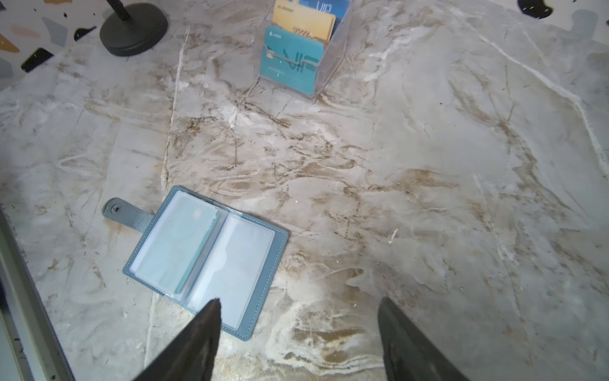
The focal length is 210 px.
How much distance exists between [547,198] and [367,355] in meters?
0.24

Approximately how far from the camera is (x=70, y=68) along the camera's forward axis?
37.0 centimetres

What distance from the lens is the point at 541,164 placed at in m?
0.24

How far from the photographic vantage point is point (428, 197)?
9.33 inches

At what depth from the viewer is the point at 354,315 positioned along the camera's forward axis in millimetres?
203

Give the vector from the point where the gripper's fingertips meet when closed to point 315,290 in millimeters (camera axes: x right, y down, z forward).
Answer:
(16, 45, 119)

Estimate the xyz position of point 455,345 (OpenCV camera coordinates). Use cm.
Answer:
(13.8, 13.1, 18.8)

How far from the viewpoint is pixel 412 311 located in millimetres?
200

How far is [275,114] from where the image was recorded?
29.6cm

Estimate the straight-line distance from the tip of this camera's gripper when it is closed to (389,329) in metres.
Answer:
0.04

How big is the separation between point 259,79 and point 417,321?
34.0cm

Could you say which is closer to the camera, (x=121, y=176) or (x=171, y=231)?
(x=171, y=231)

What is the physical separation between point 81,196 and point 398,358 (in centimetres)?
38.0

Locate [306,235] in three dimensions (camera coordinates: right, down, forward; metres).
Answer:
(0.007, 0.049, 0.233)

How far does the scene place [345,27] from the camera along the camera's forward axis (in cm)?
28.7

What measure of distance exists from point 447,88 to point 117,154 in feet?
1.50

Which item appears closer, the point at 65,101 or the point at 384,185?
the point at 384,185

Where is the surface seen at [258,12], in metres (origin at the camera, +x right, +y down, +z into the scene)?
(-0.074, -0.291, 0.378)

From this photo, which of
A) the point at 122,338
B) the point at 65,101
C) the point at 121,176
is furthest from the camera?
the point at 65,101

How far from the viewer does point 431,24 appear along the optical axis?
331 mm

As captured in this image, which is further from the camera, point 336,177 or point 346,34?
point 346,34

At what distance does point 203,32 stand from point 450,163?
1.411 ft

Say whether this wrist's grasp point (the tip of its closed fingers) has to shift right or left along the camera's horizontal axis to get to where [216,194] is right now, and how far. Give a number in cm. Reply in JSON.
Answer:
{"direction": "left", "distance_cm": 10.0}

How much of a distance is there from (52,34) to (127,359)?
580mm

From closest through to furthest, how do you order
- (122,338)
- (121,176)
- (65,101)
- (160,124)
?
(122,338)
(121,176)
(160,124)
(65,101)

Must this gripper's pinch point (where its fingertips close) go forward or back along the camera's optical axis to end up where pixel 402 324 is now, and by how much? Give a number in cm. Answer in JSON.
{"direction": "back", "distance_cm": 1.9}

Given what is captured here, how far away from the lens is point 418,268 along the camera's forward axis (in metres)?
0.21
